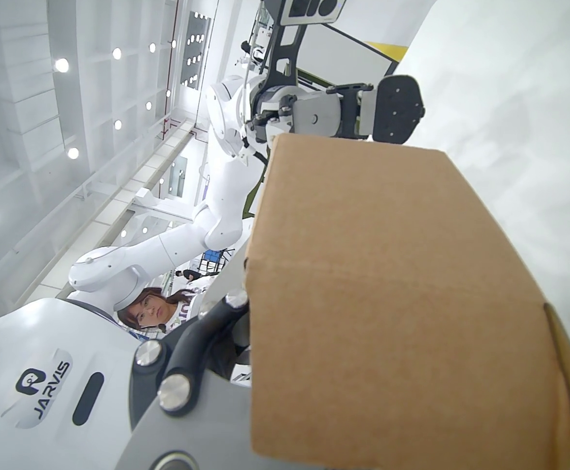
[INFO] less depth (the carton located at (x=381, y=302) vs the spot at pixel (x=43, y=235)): carton located at (x=381, y=302)
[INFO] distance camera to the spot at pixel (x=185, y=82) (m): 5.95
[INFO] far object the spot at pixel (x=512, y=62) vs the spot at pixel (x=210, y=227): spot at pixel (x=210, y=227)
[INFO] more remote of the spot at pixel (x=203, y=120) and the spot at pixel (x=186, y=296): spot at pixel (x=203, y=120)
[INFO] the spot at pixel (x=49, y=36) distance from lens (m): 3.04
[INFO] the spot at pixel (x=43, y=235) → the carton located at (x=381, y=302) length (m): 5.78
